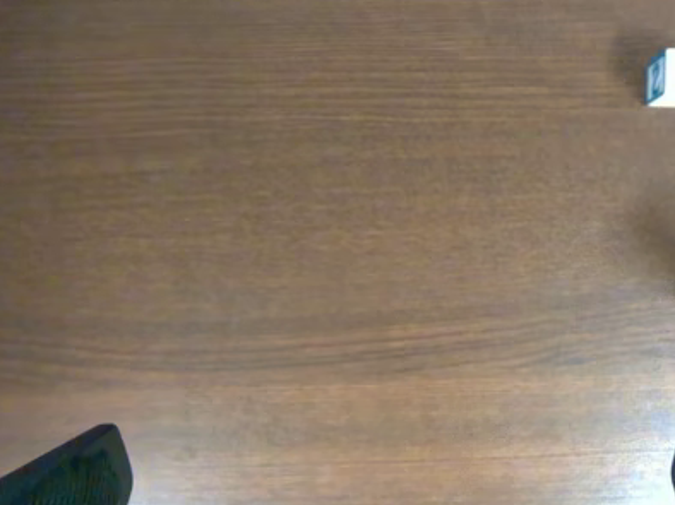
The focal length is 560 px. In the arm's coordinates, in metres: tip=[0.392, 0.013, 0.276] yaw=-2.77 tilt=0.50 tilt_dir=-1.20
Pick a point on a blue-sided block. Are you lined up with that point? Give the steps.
Blue-sided block: pixel (657, 67)
Spot straight below the gripper: (403, 325)
Error right in the picture: about 0.167 m
Error up in the picture: about 0.174 m
Picture right, in the arm's axes = (cos(yaw), sin(yaw)) = (cos(-2.77), sin(-2.77)) = (-0.932, -0.363)
Picture up, in the arm's axes = (-sin(yaw), cos(yaw)) = (0.363, -0.932)
Move = error right * picture right + error up * picture up = 0.167 * (-0.932, -0.363) + 0.174 * (0.363, -0.932) = (-0.092, -0.223) m
Target = tip + move = (0.392, 0.013) + (-0.092, -0.223) = (0.300, -0.210) m
Distance to move = sqrt((-0.092)^2 + (-0.223)^2) = 0.241 m
Lined up (within 0.02 m)? 0.241 >= 0.02, so no
